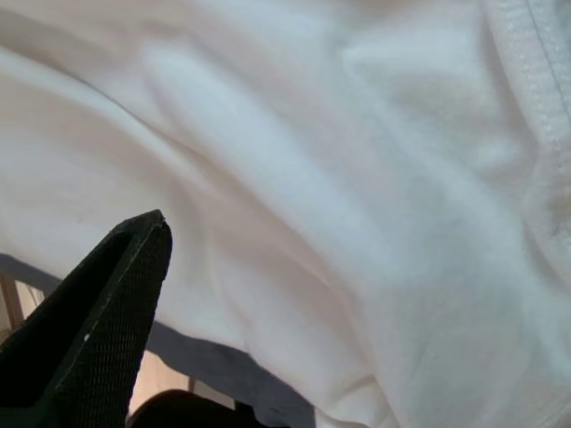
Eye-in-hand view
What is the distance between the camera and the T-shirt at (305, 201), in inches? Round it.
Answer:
Around 6 in
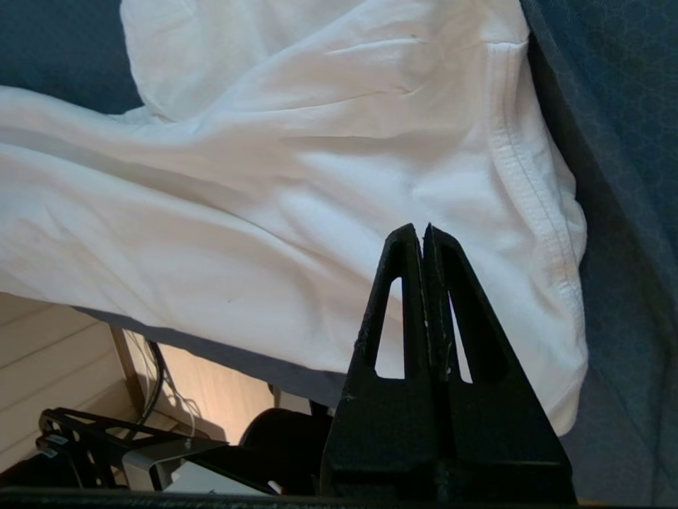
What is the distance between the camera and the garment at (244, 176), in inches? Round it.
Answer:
Around 10 in
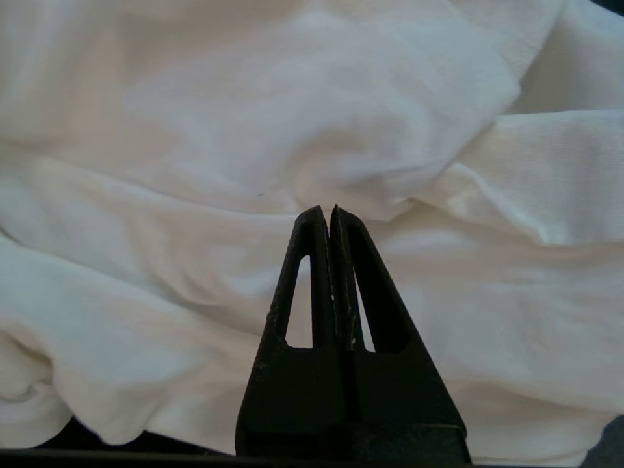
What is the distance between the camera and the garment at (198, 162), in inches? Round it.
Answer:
Around 6 in
